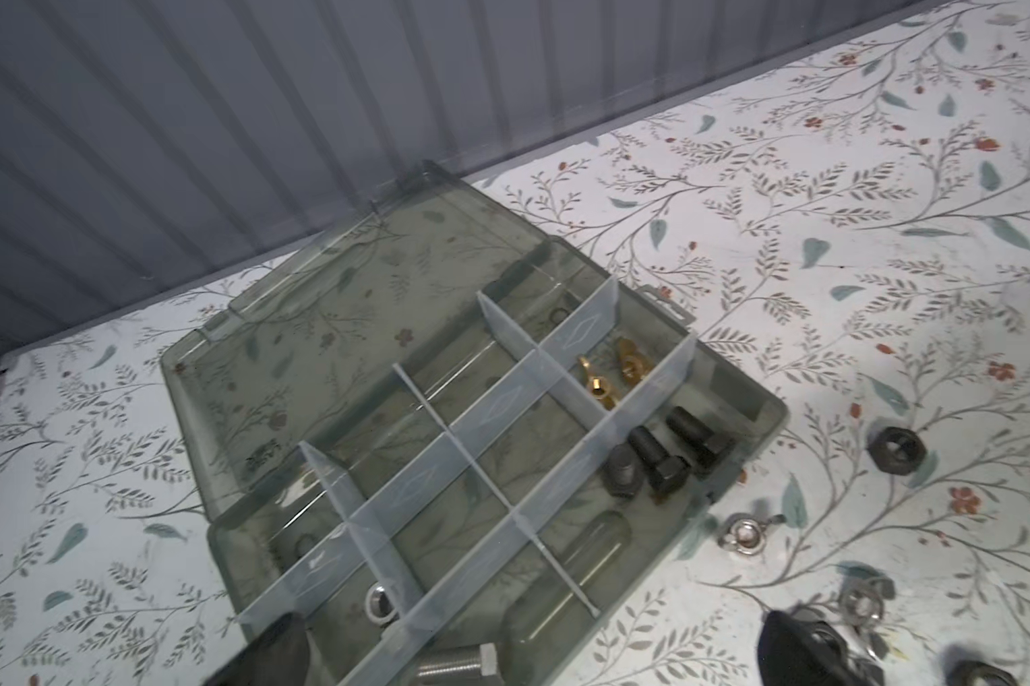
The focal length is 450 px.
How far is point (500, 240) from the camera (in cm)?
40.3
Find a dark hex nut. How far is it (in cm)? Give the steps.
Location: (897, 451)
Edges: (879, 469), (914, 433)
Size in pixels = √((914 - 879)² + (469 - 433)²) = 50 px
Physical size ≈ 2.8 cm
Distance from the camera = focal length · physical size / size in pixels = 450 · 2.8 / 50 = 25.2 cm
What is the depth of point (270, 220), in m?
0.473
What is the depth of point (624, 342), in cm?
32.9
